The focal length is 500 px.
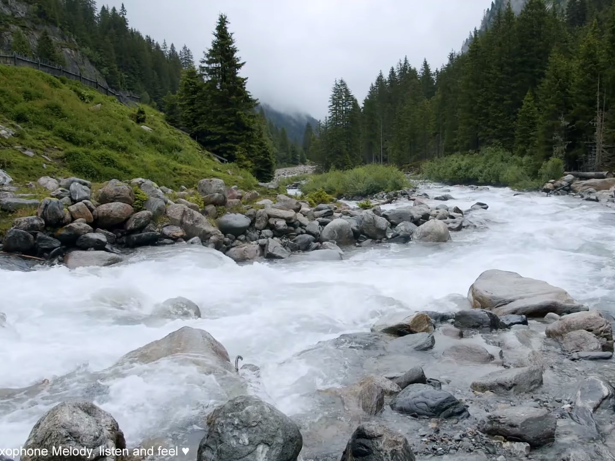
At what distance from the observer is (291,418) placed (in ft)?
18.7

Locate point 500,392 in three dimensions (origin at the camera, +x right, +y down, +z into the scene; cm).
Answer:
(234, 197, 599)

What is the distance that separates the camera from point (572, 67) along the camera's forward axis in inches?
1600

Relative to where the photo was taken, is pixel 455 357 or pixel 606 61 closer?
pixel 455 357

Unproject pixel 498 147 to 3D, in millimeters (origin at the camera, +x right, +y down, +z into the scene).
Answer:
(19106, -8364, 49411)

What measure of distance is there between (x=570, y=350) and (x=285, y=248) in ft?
30.8

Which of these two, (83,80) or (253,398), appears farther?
(83,80)

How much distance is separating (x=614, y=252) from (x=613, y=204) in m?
11.6

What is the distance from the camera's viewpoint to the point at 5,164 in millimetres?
16618

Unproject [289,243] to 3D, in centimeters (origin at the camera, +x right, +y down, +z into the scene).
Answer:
(-56, 43, 1574)

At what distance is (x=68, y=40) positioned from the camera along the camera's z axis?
78058mm

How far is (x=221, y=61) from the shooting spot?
32336 millimetres

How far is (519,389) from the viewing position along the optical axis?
597cm

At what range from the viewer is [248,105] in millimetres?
33281

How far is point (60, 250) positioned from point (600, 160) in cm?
3612

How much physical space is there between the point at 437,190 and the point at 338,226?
21713 millimetres

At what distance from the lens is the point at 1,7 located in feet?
226

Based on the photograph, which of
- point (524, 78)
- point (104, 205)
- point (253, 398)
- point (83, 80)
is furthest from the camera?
point (524, 78)

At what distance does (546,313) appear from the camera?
9139mm

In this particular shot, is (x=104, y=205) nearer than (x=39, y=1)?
Yes

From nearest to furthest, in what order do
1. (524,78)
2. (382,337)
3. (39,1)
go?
1. (382,337)
2. (524,78)
3. (39,1)

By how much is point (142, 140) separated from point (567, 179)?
86.8 ft

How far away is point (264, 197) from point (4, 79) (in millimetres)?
13895
